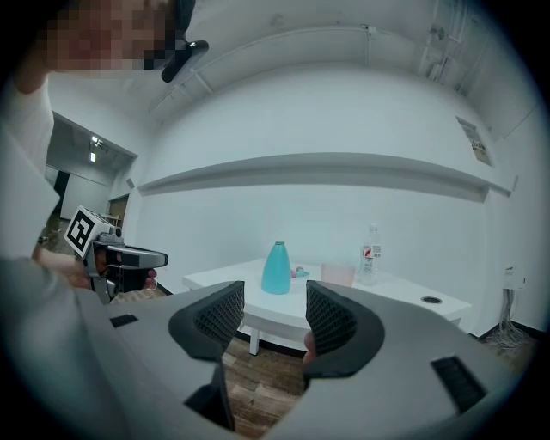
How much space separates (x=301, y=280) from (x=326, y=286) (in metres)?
0.403

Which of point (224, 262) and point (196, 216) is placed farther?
point (196, 216)

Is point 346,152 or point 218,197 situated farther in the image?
point 218,197

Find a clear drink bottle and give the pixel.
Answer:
[370,255]

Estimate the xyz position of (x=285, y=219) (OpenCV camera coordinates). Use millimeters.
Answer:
(83, 6, 911)

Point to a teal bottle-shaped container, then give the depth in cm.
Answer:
(277,268), 32.9 cm

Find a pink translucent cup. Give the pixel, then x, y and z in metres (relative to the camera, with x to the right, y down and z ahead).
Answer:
(337, 275), at (0.139, 0.124, 0.255)

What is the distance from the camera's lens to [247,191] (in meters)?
1.054

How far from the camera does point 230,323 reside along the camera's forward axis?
0.271 ft

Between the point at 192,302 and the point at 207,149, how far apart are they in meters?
1.436

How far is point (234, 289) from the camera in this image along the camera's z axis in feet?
0.322

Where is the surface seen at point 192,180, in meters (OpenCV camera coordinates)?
(-0.957, -0.453, 1.344)

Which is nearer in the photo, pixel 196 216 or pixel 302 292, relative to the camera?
pixel 302 292

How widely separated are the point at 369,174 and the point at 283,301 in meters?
0.950

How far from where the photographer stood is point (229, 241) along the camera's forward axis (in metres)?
1.037

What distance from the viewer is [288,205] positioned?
0.920 metres

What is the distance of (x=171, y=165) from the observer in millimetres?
1359

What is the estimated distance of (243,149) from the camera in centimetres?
96.9

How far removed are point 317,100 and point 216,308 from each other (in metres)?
1.355

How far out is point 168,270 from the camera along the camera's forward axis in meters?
1.287
